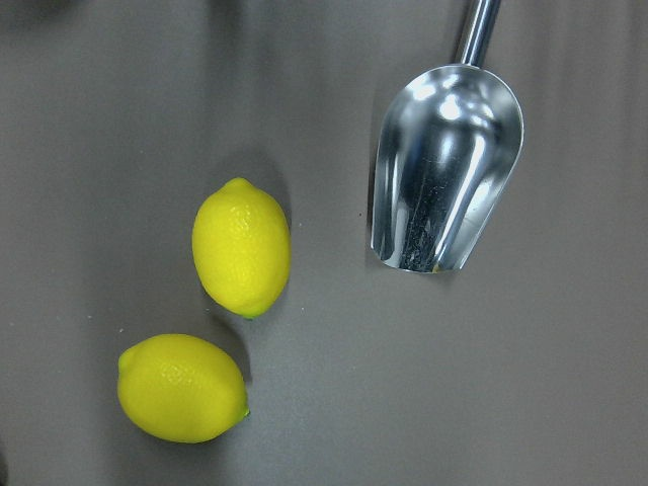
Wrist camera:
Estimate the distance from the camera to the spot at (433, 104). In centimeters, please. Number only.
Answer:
31.3
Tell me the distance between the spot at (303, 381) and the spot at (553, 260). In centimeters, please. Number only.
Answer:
21.9
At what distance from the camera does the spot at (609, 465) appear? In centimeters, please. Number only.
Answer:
39.1
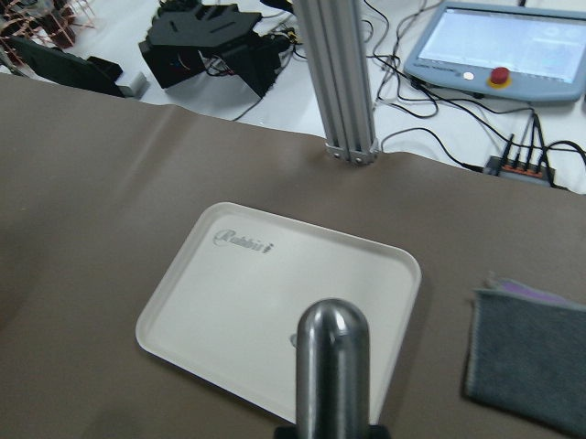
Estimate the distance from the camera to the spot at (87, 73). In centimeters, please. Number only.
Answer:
86.6
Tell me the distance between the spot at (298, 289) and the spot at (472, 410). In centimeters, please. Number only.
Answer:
22.1
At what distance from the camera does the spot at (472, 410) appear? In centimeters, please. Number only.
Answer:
40.4
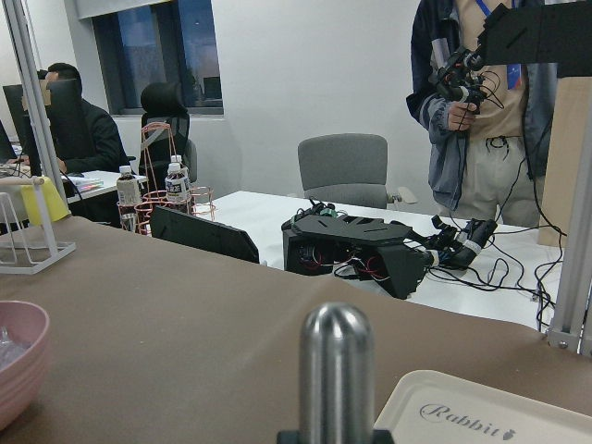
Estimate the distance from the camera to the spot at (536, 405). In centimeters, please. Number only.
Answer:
42.7
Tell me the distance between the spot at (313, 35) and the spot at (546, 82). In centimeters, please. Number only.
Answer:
160.2
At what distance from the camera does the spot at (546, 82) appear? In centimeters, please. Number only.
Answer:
124.5
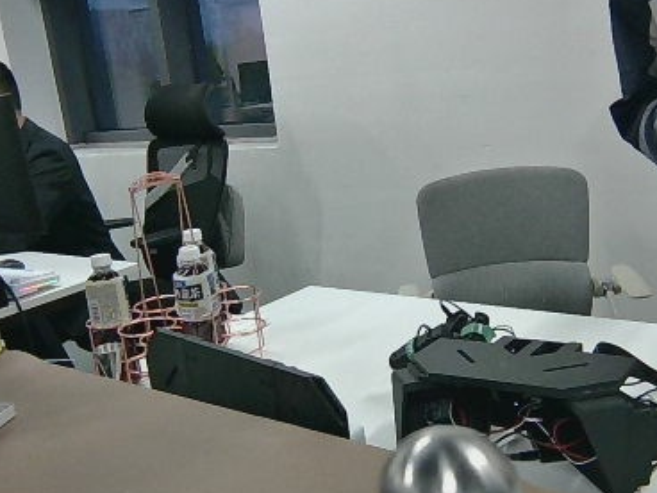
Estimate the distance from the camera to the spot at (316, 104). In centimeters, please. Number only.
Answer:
305.6
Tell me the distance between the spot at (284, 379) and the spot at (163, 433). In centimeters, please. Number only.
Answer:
14.2
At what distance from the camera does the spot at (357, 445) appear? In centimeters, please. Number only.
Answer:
81.4
